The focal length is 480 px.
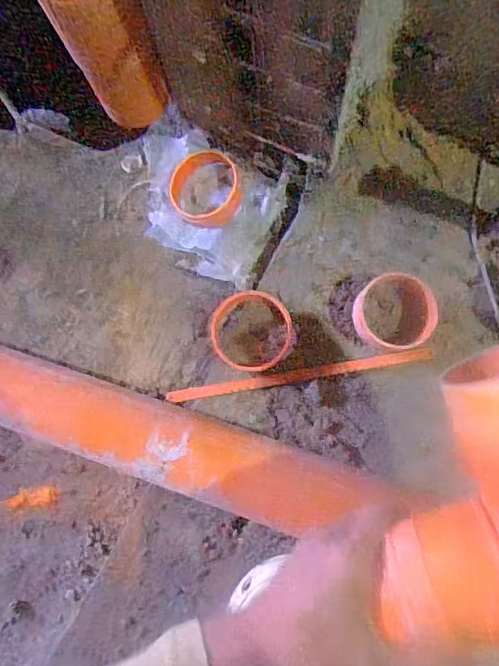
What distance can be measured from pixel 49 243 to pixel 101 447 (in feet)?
0.95

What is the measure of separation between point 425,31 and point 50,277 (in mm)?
516

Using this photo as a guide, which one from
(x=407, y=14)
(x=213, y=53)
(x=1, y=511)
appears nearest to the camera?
(x=213, y=53)

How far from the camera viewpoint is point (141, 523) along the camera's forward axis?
536 mm

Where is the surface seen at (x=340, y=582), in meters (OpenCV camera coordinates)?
(0.058, 0.157, 0.305)

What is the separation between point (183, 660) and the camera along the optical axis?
0.30 meters

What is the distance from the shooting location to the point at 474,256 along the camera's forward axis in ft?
1.80

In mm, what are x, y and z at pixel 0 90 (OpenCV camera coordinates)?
(-362, -352, 703)

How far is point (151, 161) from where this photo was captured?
0.62 meters

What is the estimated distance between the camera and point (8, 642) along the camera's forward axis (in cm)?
56.3

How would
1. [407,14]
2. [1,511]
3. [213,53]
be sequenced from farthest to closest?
[1,511] > [407,14] > [213,53]

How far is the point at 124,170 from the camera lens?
2.070 ft

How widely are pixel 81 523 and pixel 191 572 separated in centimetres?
14.5

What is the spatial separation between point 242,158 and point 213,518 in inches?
16.48

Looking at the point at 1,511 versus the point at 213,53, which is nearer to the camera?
the point at 213,53

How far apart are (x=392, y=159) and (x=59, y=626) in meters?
0.67

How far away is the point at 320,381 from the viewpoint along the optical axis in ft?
1.77

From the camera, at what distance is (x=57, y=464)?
58.0 cm

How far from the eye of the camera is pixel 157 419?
1.562ft

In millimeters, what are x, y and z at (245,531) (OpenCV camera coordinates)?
(-5, 216, 527)

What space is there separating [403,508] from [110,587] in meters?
0.36

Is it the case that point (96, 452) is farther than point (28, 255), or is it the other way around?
point (28, 255)

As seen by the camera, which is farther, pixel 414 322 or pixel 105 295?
pixel 105 295
